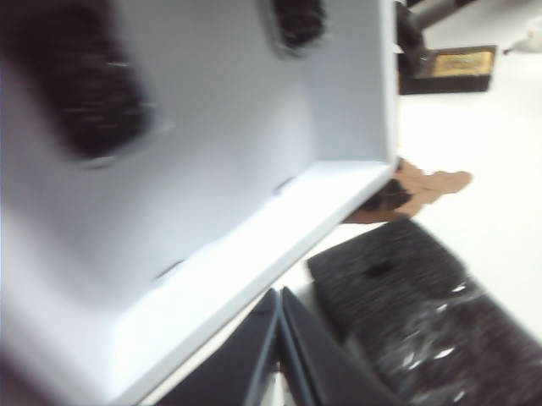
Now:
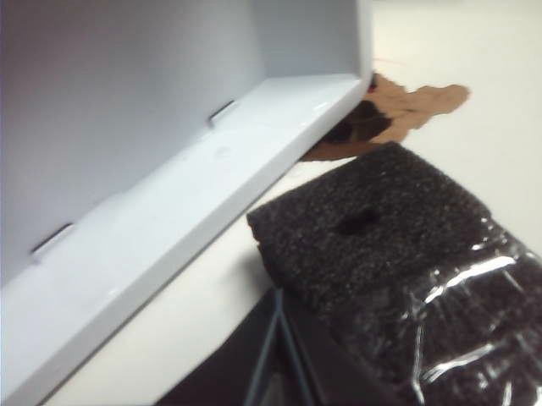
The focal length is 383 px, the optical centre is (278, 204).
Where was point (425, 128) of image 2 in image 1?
[436, 203]
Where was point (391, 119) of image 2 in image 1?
[411, 195]
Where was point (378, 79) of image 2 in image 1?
[404, 163]
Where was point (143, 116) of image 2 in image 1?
[235, 189]
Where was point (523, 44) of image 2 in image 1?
[518, 141]
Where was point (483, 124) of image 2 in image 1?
[481, 203]
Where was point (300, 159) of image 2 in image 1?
[342, 222]
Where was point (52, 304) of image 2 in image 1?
[171, 314]
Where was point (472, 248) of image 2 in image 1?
[452, 289]
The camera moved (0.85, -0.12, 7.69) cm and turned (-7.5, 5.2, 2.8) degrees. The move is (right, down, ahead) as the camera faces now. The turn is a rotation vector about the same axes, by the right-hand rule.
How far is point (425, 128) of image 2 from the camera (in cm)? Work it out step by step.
In image 1: (436, 203)
Lens distortion: small
With the camera's turn undone = (436, 203) rotated by (7.5, -5.2, -2.8) degrees = (397, 147)
Disparity in x = 397 − 425 = -28 px
Pixels from centre = 397 − 278 = 119 px
Depth = (focal length × move right − pixels from centre × move ahead) / disparity = (383 × 0.85 − 119 × 7.69) / (-28) = (325.55 − 915.11) / (-28) = -589.56 / (-28) = 21.1 cm
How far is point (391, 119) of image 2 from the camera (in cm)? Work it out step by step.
In image 1: (411, 195)
Lens distortion: small
With the camera's turn undone = (411, 195) rotated by (7.5, -5.2, -2.8) degrees = (373, 140)
Disparity in y = 140 − 119 = 21 px
Pixels from centre = 140 − 204 = -64 px
Depth = (focal length × move down − pixels from centre × move ahead) / disparity = (383 × (-0.12) − (-64) × 7.69) / 21 = (-45.96 − (-492.16)) / 21 = 446.2 / 21 = 21.2 cm
